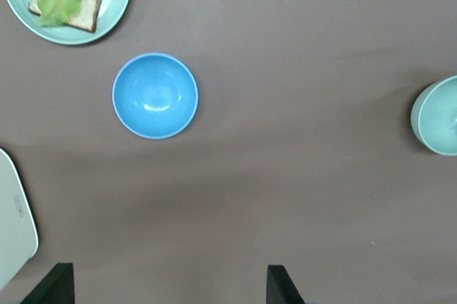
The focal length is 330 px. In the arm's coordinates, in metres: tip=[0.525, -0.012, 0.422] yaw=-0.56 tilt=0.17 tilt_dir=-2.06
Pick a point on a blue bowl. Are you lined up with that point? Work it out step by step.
Blue bowl: at (155, 96)
Going straight down, the gripper lands at: (183, 127)
Offset right in the image ≈ -0.045 m
Offset up in the image ≈ 0.047 m
Image right, in the arm's axes = (cos(yaw), sin(yaw)) = (cos(-0.56), sin(-0.56)) = (0.847, -0.531)
Image up, in the arm's axes = (-sin(yaw), cos(yaw)) = (0.531, 0.847)
Move = offset right × image right + offset up × image up = -0.045 × (0.847, -0.531) + 0.047 × (0.531, 0.847) = (-0.013, 0.064) m
Goal = tip + move = (0.525, -0.012) + (-0.013, 0.064) = (0.512, 0.052) m
Distance to move = √((-0.013)² + 0.064²) = 0.065 m
Lined up (within 0.02 m)? 0.065 ≥ 0.02, so no
